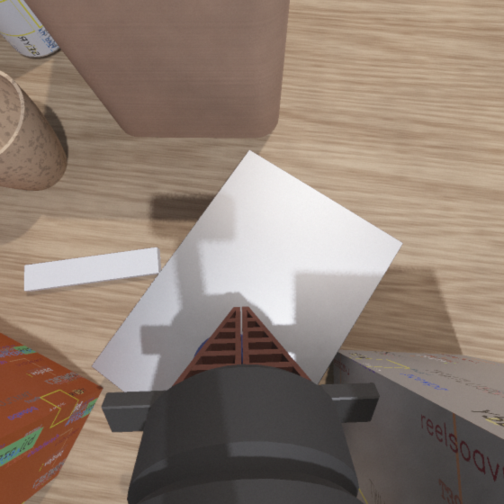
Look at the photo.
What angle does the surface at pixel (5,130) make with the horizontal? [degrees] 74 degrees
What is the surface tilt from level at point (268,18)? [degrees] 90 degrees
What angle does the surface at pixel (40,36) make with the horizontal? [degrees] 90 degrees
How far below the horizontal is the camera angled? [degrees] 79 degrees
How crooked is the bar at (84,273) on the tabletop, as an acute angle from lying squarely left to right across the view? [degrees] 8 degrees
